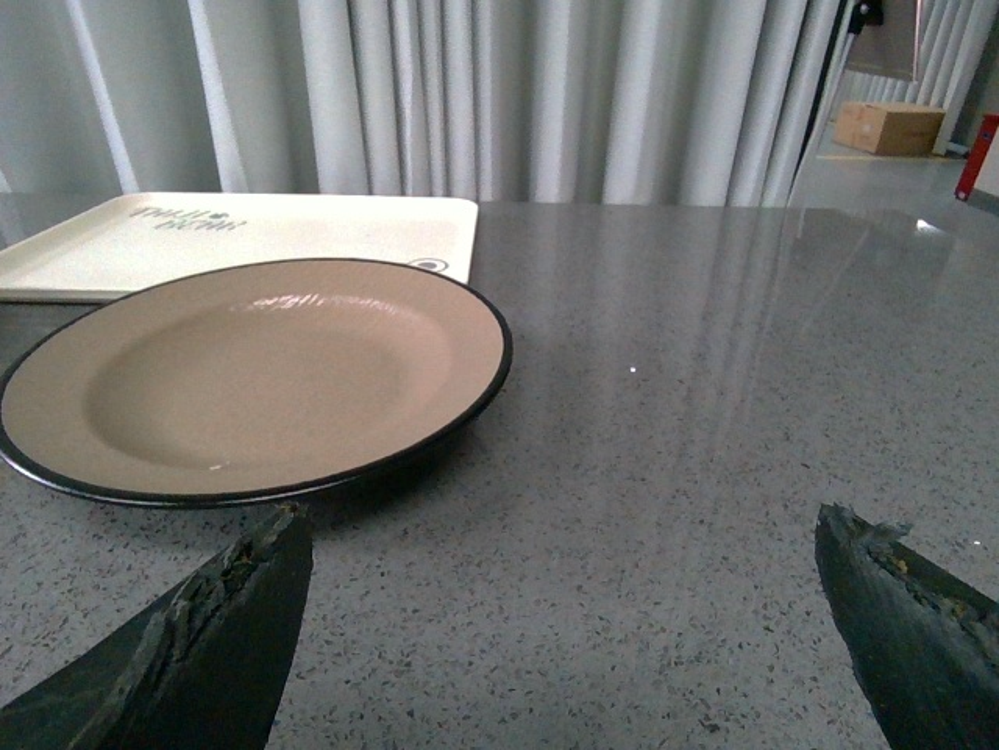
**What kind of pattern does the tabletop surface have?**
The tabletop surface has a speckled pattern of small dark flecks.

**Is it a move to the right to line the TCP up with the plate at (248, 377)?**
no

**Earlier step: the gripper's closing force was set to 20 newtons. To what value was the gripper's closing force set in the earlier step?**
The gripper's closing force was set to 20 newtons.

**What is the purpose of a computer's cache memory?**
Cache memory stores frequently used data so that the processor can access it more quickly.

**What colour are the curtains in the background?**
The curtains in the background are light grey.

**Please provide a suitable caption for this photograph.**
A robotic gripper faces a round dish and a flat tray resting on a glossy surface before a curtain.

